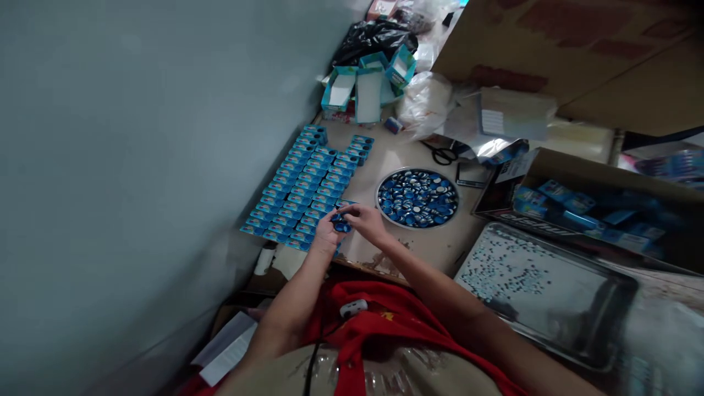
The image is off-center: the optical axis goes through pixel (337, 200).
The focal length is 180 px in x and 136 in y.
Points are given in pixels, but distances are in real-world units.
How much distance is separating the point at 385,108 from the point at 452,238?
0.748 m

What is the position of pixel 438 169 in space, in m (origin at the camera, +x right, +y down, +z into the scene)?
(0.410, -0.168, 0.712)

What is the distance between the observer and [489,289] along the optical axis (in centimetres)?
60.9

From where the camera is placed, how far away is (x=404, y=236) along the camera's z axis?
650 millimetres

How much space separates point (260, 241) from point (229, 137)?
73.1cm

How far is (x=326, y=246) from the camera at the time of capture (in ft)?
1.372

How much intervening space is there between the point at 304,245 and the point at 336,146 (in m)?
0.526

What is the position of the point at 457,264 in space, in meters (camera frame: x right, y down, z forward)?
(0.423, 0.302, 0.624)

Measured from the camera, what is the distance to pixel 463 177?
2.264 ft

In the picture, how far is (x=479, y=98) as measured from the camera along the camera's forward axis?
0.645 meters

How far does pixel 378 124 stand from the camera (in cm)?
74.1

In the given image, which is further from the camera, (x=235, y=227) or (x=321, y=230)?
(x=235, y=227)

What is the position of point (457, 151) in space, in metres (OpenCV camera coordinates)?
(0.489, -0.264, 0.717)

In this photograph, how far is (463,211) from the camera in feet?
2.198

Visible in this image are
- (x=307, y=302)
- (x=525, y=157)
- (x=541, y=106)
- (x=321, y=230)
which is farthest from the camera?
(x=541, y=106)

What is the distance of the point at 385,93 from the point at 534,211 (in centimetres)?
73.7

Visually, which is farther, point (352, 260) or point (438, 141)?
point (438, 141)

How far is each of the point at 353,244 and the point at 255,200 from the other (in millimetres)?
404

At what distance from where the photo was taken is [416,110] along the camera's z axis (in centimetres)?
67.8

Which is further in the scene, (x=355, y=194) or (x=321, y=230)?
(x=355, y=194)

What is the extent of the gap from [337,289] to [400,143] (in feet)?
2.454

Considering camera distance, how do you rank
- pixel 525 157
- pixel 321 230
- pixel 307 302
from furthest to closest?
pixel 525 157
pixel 321 230
pixel 307 302

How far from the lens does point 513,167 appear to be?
603mm
